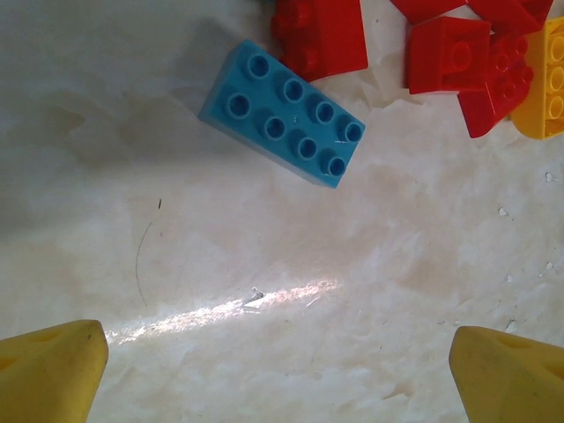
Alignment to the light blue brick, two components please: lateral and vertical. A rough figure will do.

The alignment correction needed for the light blue brick in the gripper's frame is 1 mm to the right and 47 mm up.

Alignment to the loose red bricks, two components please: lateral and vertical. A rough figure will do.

The alignment correction needed for the loose red bricks in the gripper's frame is 15 mm to the right and 75 mm up.

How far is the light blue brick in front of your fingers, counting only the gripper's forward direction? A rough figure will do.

Along where the gripper points, the separation between its tips and the light blue brick is 70 mm.

